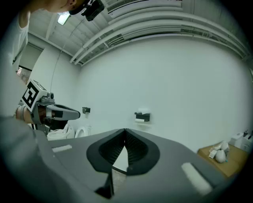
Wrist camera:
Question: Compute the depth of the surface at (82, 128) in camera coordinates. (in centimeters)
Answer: 74.2 centimeters

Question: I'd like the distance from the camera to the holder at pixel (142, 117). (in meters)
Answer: 0.640 meters

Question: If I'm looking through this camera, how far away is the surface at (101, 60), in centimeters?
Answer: 131.9 centimeters

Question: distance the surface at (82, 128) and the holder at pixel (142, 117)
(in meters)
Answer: 0.885 meters

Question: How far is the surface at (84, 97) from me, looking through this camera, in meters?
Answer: 1.306 meters

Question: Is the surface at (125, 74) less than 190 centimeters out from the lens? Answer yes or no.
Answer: yes

